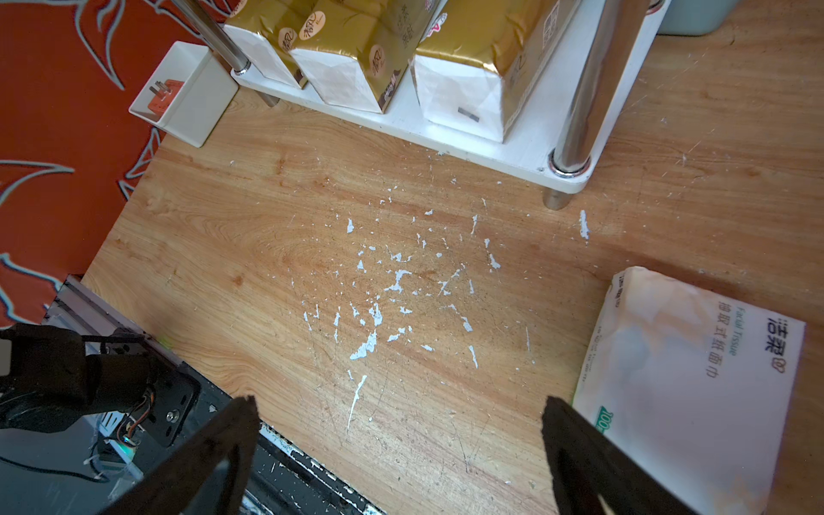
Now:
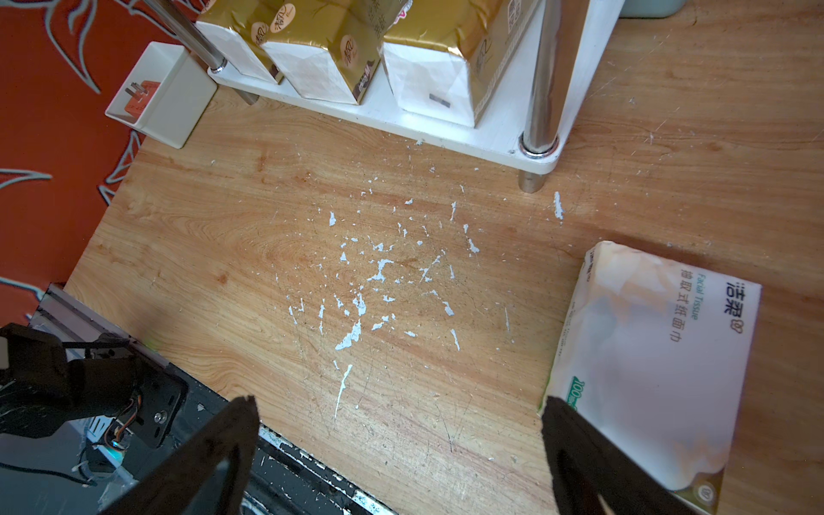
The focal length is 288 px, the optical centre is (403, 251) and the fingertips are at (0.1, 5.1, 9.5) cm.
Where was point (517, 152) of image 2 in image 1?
[546, 170]
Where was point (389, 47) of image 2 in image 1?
[421, 60]
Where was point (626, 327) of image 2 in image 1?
[659, 357]
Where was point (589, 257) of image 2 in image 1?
[618, 281]
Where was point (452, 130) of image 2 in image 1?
[478, 144]
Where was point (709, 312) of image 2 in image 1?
[748, 348]
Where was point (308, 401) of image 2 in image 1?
[321, 409]
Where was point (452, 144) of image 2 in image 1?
[478, 158]
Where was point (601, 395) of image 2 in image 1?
[631, 428]
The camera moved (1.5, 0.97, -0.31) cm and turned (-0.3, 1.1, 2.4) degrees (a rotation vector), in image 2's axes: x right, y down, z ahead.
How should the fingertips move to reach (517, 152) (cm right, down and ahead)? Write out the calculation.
Match in image 1: (546, 170)
Lens distortion: small
Without the rotation = (546, 170) rotated by (0.3, -1.1, -2.4) degrees = (536, 163)
Parallax in x = 536 - 517 = 19 px
Pixels from centre = 536 - 403 = 133 px
Depth = (focal length · move right - pixels from centre · move ahead) / parallax = (288 · 1.5 - 133 · (-0.31)) / 19 = (432 - (-41.23)) / 19 = 473.23 / 19 = 24.9 cm
Right of the camera ≈ 9.9 cm
Down from the camera ≈ -8.0 cm
From the fingertips = (right, down, depth) - fingertips = (9.9, -8.0, 24.9) - (0.1, 5.1, 9.5) = (9.8, -13.1, 15.4) cm
Between the fingers? no
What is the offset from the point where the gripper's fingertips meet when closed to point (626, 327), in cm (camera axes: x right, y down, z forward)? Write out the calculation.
Match in image 1: (659, 357)
Lens distortion: small
Without the rotation = (659, 357) rotated by (0.3, -1.1, -2.4) degrees = (653, 343)
Parallax in x = 653 - 626 = 27 px
Pixels from centre = 653 - 403 = 250 px
Depth = (focal length · move right - pixels from centre · move ahead) / parallax = (288 · 1.5 - 250 · (-0.31)) / 27 = (432 - (-77.5)) / 27 = 509.5 / 27 = 18.9 cm
Right of the camera ≈ 14.7 cm
Down from the camera ≈ 4.7 cm
From the fingertips = (right, down, depth) - fingertips = (14.7, 4.7, 18.9) - (0.1, 5.1, 9.5) = (14.6, -0.4, 9.4) cm
Between the fingers? no
